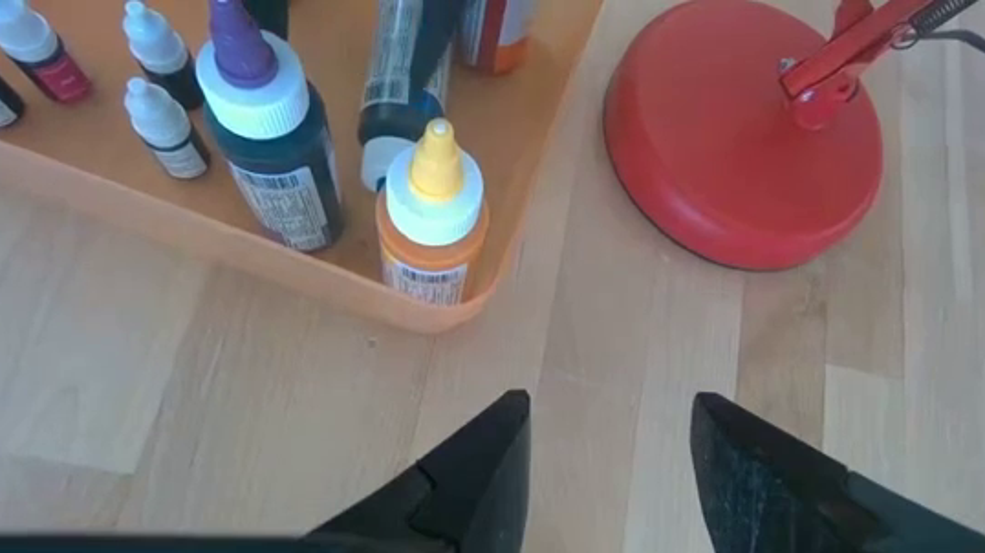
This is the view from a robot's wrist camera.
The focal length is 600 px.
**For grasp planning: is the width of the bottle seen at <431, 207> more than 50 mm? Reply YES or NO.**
NO.

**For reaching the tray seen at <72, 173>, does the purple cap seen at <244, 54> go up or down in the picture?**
Down.

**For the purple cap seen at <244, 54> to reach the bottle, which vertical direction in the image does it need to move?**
Down.

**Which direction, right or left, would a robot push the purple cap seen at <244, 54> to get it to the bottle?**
Right.

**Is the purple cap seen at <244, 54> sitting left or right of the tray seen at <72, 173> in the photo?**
Right.

